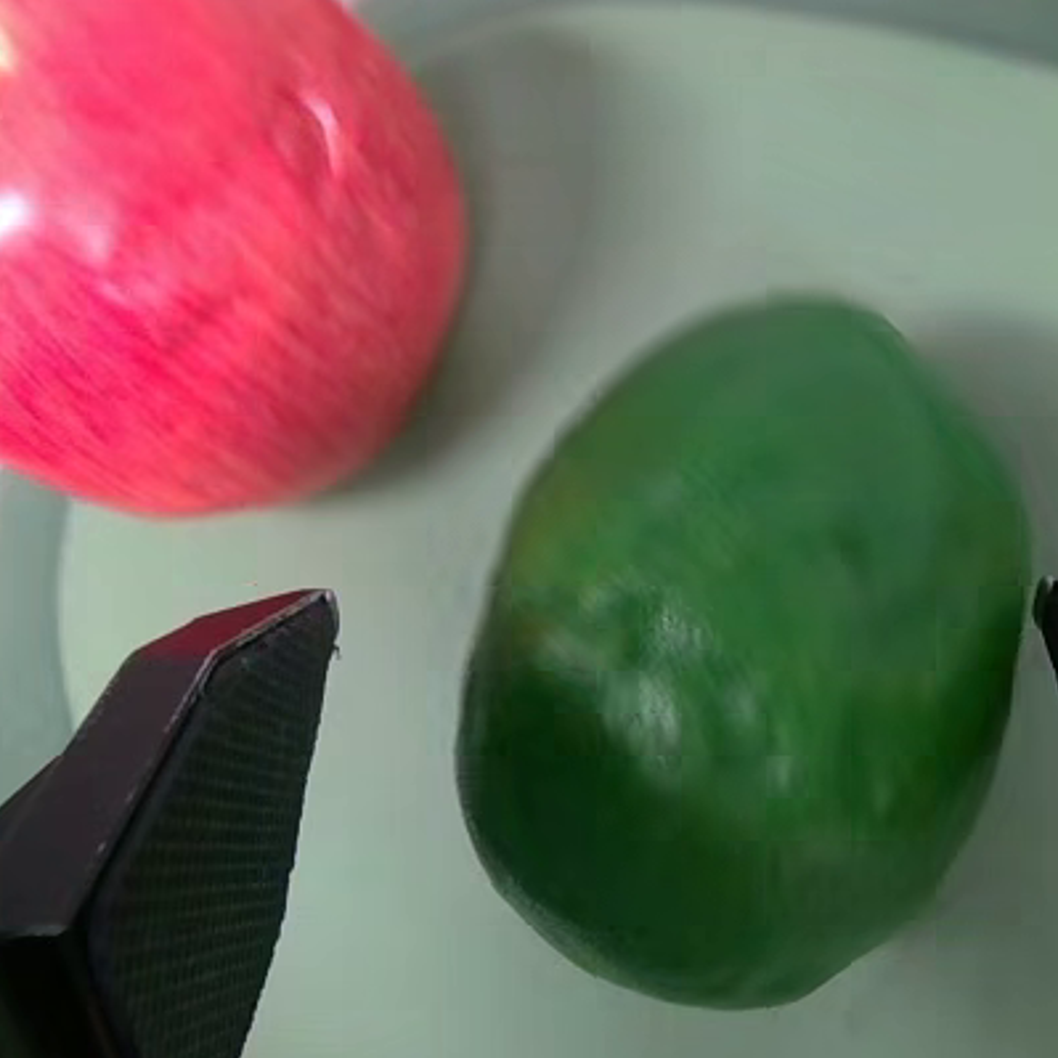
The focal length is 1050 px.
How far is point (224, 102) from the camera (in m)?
0.11
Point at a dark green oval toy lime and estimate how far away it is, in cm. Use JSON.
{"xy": [743, 650], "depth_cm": 8.7}
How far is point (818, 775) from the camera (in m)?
0.09
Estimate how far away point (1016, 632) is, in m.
0.09
